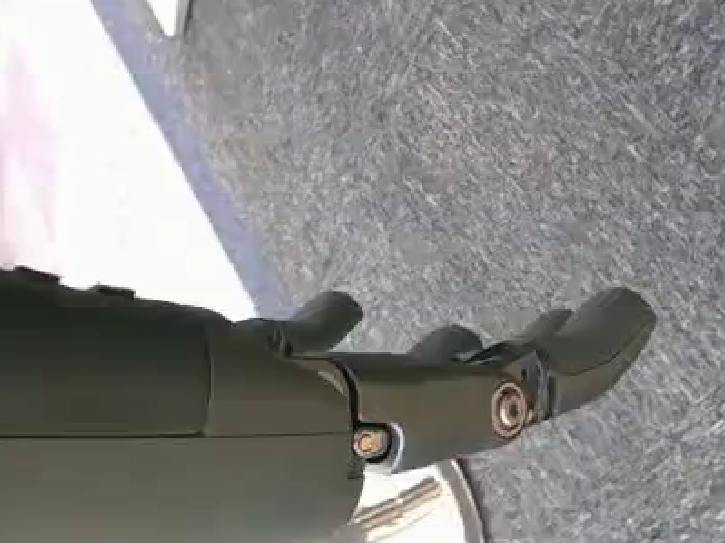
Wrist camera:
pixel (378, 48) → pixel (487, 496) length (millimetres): 618
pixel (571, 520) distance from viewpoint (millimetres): 928
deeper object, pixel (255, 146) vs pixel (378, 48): pixel (255, 146)
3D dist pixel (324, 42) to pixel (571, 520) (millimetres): 737
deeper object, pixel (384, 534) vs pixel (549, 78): pixel (384, 534)
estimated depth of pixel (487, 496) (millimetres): 1049
